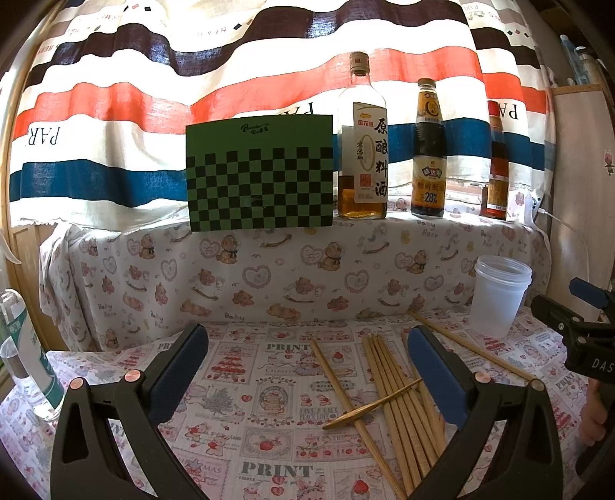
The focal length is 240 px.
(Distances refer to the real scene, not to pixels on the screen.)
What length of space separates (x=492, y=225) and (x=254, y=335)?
0.43 metres

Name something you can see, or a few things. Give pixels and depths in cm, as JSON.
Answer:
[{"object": "translucent plastic cup", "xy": [499, 296], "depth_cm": 23.5}, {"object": "gold utensil", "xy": [368, 407], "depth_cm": 17.7}]

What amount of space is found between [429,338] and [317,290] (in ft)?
0.76

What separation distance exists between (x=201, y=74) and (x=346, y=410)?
0.52 m

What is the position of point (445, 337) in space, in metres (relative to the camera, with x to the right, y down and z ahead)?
(0.197, 0.114, 0.276)

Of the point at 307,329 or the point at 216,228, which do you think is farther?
the point at 307,329

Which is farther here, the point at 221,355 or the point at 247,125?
the point at 221,355

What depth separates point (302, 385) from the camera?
8.56 inches

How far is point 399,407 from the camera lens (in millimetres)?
177

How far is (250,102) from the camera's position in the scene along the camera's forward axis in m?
0.31

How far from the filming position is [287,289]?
31.1 centimetres

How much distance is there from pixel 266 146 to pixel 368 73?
201mm

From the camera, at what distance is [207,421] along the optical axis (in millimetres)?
163

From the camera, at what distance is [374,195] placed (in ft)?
1.01

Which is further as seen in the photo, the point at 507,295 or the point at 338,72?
the point at 338,72

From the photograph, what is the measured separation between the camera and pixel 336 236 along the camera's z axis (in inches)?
11.76

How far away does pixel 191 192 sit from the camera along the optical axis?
25.1 centimetres

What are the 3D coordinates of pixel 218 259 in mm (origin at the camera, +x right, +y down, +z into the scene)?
(-113, 4, 294)
